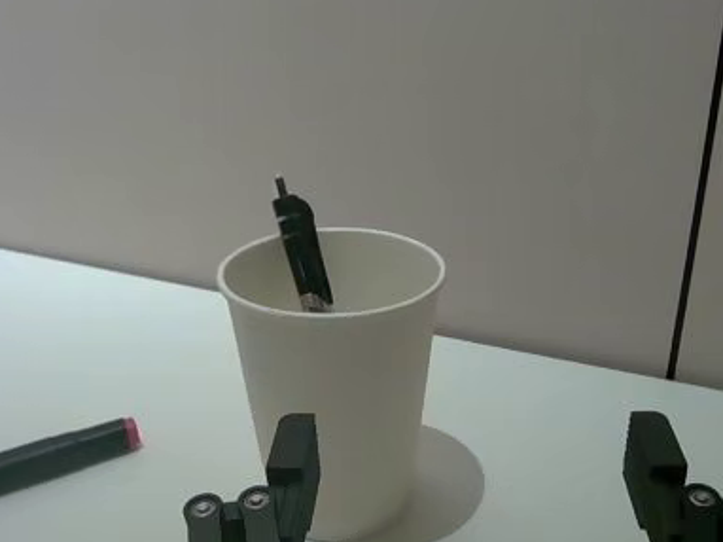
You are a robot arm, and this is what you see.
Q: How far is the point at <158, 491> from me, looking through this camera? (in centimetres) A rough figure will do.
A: Close to 35 cm.
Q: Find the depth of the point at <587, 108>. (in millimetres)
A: I'd say 393 mm.
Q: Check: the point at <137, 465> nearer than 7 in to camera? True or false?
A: False.
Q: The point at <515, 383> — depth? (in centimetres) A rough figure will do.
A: The depth is 43 cm.
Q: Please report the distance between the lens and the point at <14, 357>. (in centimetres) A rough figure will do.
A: About 46 cm.
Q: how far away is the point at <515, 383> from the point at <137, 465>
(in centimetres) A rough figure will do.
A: Straight line: 21 cm.
